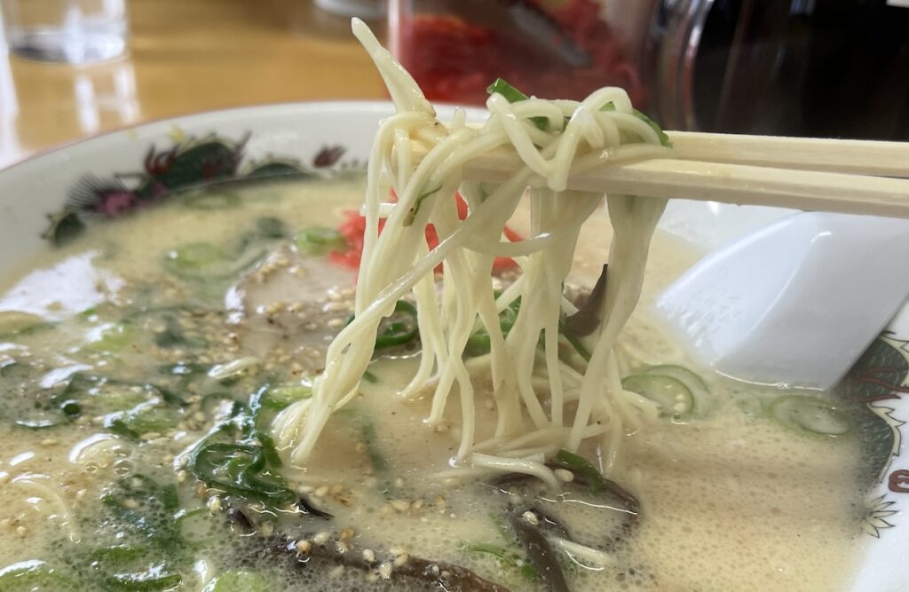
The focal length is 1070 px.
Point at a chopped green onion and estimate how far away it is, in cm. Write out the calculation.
Pixel: (239, 472)
Endpoints: (193, 452), (296, 496)
Size in pixels = sqrt((296 - 193)^2 + (496 - 452)^2) = 112 px
Actual size: about 2.0 cm
Depth = focal length * actual size / size in pixels = 1070 * 2.0 / 112 = 19.1 cm
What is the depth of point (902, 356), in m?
0.22
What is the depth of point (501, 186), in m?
0.18
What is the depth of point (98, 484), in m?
0.19
